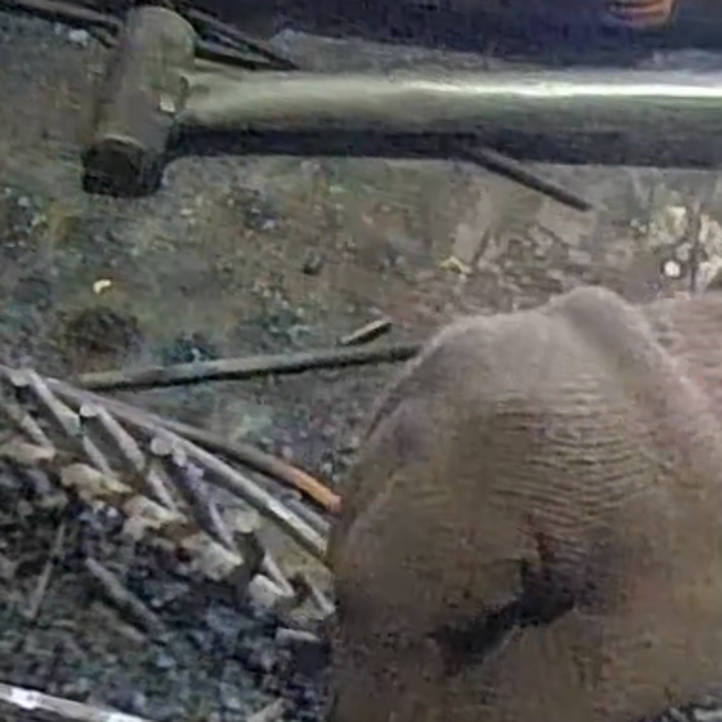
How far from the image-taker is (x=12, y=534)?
0.38 m

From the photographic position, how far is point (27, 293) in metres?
0.43

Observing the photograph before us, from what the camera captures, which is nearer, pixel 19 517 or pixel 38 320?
pixel 19 517

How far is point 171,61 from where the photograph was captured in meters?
0.45

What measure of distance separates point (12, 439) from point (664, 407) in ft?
0.60

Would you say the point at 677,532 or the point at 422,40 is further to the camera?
the point at 422,40

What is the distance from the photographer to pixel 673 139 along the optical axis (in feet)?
1.43

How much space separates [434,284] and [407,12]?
127 millimetres

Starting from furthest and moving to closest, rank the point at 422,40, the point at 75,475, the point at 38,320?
the point at 422,40 → the point at 38,320 → the point at 75,475

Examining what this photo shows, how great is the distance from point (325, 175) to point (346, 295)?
0.185 feet

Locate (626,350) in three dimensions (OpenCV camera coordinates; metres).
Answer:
(0.056, -0.002, 0.248)

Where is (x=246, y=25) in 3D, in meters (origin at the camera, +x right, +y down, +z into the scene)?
(-0.048, -0.141, 0.488)

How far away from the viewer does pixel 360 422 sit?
1.293 feet

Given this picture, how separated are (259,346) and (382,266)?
54 mm

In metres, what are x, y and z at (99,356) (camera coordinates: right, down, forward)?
(-0.090, -0.002, 0.413)

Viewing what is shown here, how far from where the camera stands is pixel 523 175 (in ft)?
1.45

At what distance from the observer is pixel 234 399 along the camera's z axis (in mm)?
401

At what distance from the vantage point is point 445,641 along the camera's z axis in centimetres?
24.0

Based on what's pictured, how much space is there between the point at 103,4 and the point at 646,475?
356 millimetres

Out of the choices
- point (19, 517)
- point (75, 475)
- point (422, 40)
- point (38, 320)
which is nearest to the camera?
point (75, 475)

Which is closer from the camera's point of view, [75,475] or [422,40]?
[75,475]

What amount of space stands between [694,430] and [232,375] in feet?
0.67

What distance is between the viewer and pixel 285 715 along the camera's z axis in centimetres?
34.3
